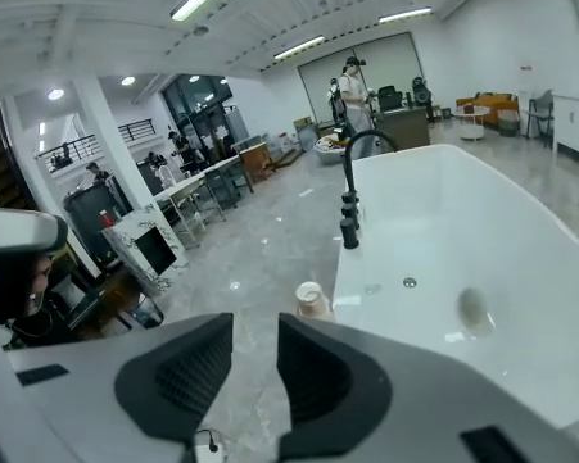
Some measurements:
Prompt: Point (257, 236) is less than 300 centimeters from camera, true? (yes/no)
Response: Yes.

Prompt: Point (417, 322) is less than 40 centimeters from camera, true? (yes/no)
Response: No.

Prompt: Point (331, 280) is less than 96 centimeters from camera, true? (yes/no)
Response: No.

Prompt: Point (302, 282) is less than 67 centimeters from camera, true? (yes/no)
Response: No.

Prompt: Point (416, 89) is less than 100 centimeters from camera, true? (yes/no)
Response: No.

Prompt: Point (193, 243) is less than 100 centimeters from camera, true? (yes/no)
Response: No.

